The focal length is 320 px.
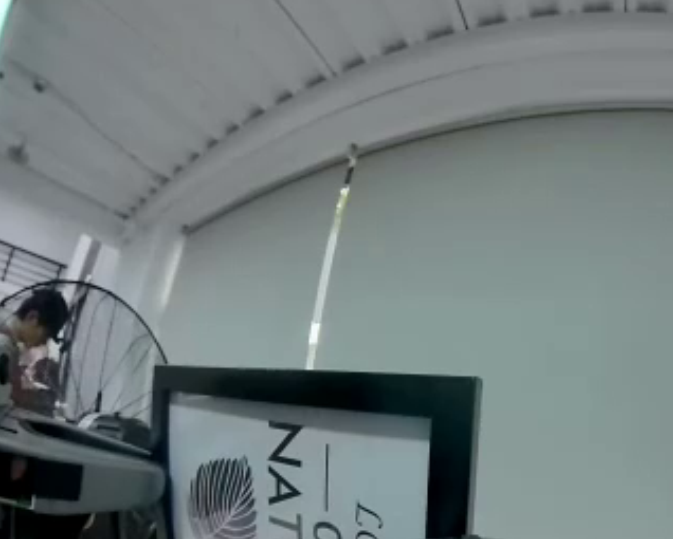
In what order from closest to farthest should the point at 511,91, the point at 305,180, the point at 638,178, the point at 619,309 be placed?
1. the point at 619,309
2. the point at 638,178
3. the point at 511,91
4. the point at 305,180

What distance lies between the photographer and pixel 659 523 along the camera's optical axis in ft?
1.445

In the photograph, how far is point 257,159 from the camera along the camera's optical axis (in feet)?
8.380

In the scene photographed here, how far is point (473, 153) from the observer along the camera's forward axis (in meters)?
1.613

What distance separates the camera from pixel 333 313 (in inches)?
64.91

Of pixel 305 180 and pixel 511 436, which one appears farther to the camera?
pixel 305 180

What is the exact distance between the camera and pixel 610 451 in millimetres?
661

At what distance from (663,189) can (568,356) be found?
35.12 inches

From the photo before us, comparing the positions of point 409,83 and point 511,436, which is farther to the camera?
point 409,83

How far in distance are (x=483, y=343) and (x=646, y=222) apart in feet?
2.819

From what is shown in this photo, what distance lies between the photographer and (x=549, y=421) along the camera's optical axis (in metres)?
0.837

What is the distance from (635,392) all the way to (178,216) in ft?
12.222

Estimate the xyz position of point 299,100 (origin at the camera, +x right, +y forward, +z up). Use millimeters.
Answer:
(-290, 2280, 1132)

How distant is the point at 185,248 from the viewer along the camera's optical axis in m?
3.251

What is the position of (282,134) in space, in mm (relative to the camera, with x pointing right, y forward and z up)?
(-388, 2343, 915)

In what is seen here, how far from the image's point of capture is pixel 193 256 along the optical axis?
119.30 inches

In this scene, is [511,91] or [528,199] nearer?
[528,199]

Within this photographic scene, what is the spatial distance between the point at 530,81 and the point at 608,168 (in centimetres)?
64.2

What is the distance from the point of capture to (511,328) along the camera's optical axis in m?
1.080

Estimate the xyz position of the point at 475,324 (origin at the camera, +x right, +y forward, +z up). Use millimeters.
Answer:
(534, 1175, -199)

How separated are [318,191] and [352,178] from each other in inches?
10.17

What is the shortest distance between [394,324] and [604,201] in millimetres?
1067

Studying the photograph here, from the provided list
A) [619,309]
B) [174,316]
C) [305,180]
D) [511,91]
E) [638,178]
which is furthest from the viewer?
[174,316]
